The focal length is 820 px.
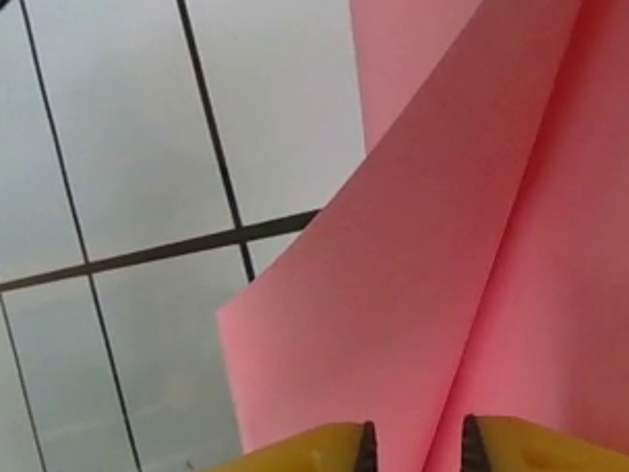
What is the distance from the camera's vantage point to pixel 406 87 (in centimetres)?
15.3

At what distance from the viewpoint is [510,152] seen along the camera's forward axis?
0.12 meters

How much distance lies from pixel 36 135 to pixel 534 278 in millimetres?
225

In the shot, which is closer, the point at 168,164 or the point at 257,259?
the point at 257,259

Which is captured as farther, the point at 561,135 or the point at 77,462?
the point at 77,462

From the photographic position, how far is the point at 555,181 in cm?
12.0

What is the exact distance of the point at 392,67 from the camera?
155 mm

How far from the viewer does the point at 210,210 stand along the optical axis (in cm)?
22.0

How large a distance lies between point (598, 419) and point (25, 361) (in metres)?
0.29

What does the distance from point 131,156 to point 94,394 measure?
106 mm

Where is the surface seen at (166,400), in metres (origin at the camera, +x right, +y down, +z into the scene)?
(-0.045, 0.051, 0.266)

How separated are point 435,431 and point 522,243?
1.51 inches

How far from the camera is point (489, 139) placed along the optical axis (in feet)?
0.41

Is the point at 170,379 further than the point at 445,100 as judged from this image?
Yes

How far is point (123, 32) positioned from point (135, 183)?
4.4cm

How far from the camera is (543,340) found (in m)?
0.13

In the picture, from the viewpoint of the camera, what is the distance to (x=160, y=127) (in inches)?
9.08

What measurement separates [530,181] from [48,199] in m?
0.22

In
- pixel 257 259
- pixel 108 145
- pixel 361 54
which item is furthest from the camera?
pixel 108 145

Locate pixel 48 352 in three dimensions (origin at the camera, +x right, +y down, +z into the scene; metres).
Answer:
(-0.104, 0.045, 0.341)

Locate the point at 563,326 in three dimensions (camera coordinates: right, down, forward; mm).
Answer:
(38, 14, 124)

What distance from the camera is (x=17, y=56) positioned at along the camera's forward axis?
300 mm

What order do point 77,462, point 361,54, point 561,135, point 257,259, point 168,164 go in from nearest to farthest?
point 561,135 < point 361,54 < point 257,259 < point 168,164 < point 77,462
